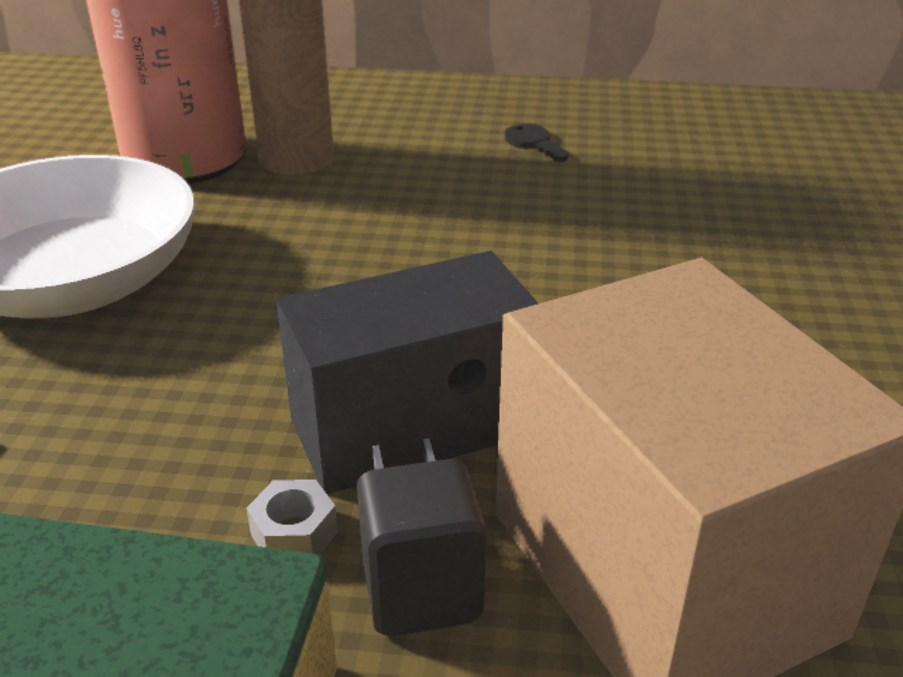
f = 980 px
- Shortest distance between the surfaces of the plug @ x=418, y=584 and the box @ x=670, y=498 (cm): 1.3 cm
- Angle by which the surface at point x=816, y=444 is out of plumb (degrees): 90 deg
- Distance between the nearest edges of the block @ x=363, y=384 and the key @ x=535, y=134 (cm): 15.1 cm
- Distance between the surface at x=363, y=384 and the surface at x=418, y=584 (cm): 5.5 cm
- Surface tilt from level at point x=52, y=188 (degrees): 57 deg
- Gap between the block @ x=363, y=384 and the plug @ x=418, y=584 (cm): 1.3 cm
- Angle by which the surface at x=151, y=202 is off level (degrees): 50 deg
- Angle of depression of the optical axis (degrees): 36 deg
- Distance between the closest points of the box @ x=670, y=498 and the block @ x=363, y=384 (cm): 2.3 cm
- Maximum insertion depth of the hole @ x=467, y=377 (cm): 1.0 cm
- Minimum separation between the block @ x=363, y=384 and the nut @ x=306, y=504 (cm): 0.4 cm
